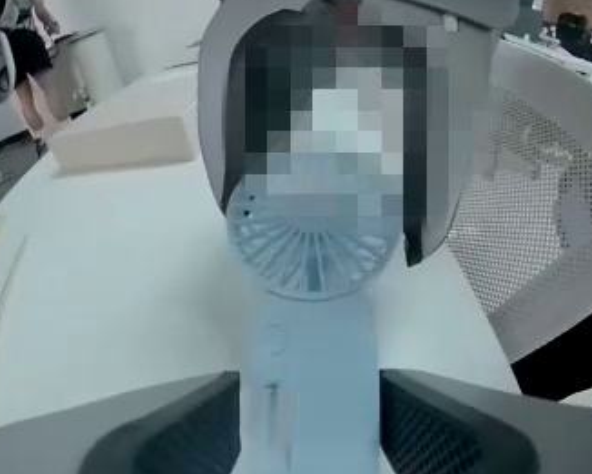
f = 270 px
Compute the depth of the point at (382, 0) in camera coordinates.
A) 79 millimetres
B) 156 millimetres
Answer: A
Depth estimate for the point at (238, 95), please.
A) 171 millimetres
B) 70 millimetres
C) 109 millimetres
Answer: C
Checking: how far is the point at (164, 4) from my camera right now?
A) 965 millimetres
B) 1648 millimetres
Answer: B
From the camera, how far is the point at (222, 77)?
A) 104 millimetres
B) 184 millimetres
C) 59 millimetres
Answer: A
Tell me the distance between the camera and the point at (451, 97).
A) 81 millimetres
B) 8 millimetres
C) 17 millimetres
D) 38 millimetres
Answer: A
